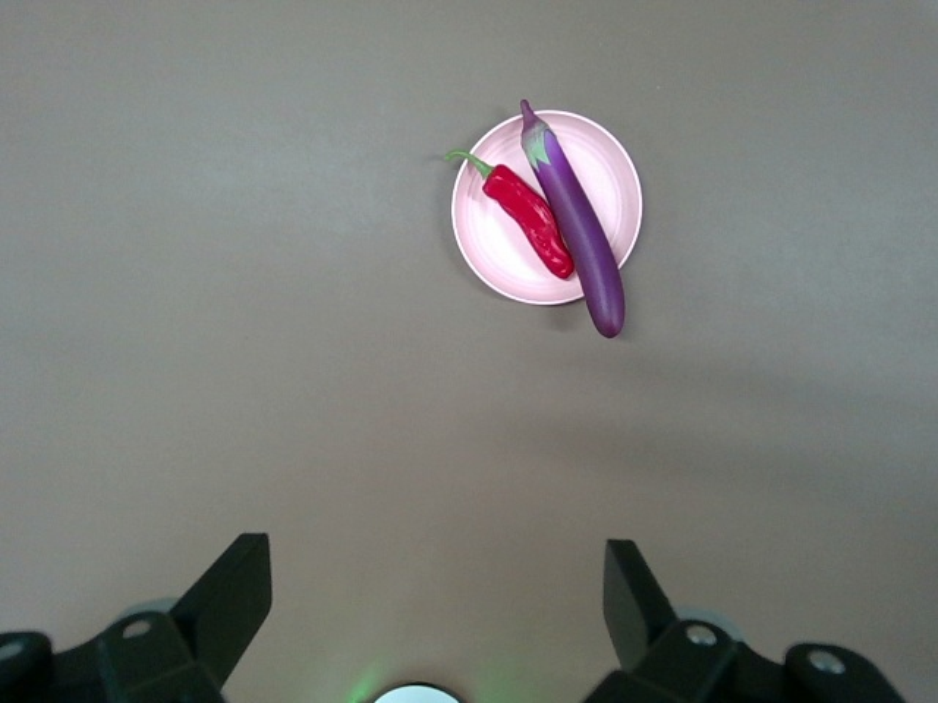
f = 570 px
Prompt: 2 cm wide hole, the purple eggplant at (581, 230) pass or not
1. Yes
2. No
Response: 2. No

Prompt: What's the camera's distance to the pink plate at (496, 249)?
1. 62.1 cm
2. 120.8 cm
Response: 1. 62.1 cm

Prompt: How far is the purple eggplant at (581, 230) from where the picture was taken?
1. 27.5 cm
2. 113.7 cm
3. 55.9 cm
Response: 3. 55.9 cm

